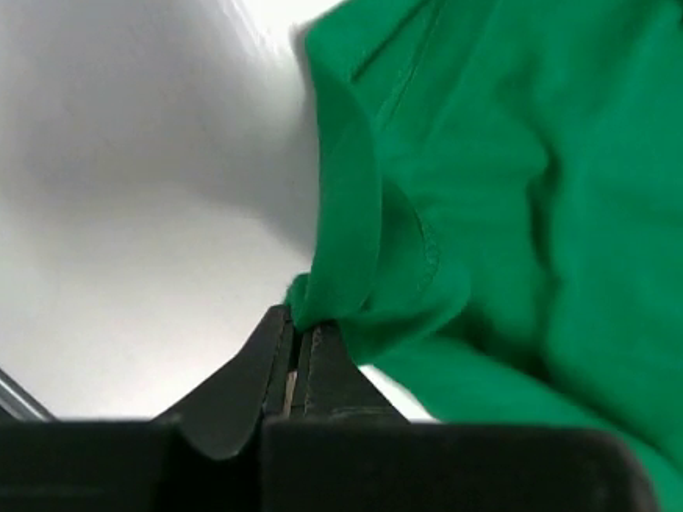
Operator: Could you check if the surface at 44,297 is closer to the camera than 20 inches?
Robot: Yes.
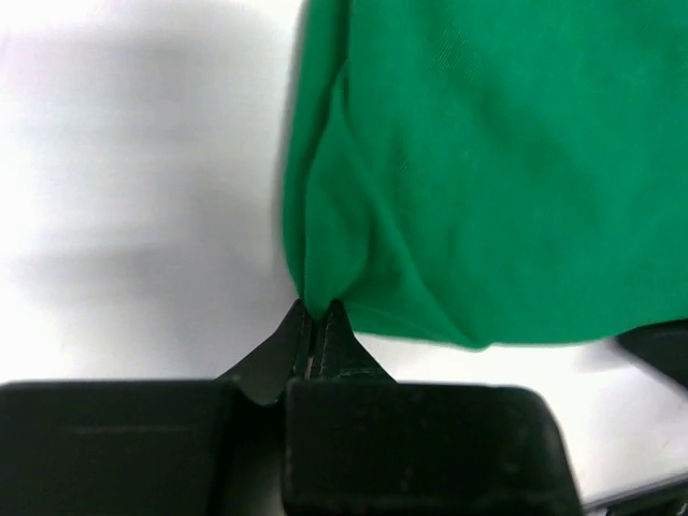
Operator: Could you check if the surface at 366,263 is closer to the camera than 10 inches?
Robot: Yes.
